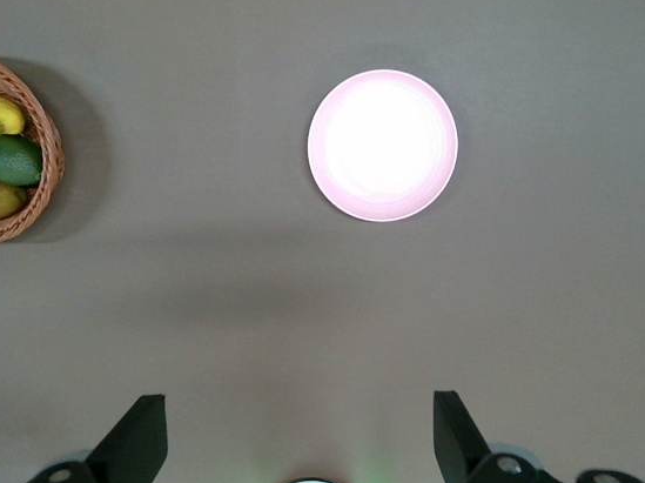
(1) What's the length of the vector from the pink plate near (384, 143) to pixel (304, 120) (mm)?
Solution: Approximately 113 mm
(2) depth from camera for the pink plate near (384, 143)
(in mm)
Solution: Approximately 615 mm
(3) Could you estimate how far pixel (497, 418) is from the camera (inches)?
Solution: Approximately 27.5 in
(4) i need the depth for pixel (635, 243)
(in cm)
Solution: Approximately 63.8 cm
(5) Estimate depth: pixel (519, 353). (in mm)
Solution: Approximately 676 mm
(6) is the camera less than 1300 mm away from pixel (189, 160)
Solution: Yes
